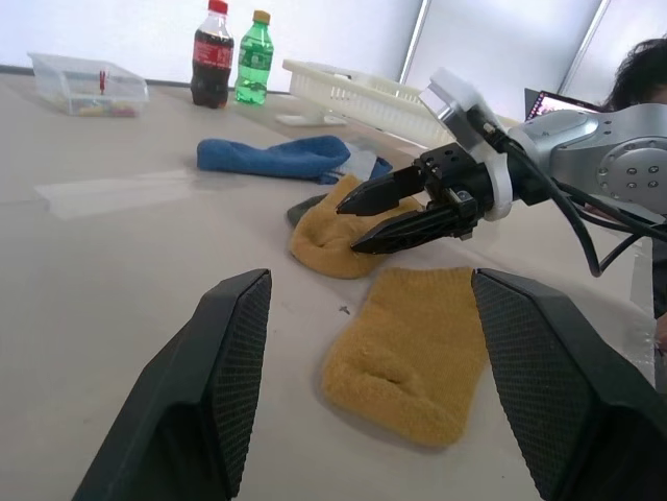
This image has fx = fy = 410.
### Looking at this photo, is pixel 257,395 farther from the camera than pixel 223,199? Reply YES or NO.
NO

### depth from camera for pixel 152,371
6.6cm

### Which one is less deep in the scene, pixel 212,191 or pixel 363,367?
pixel 363,367

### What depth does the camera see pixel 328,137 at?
50.9cm

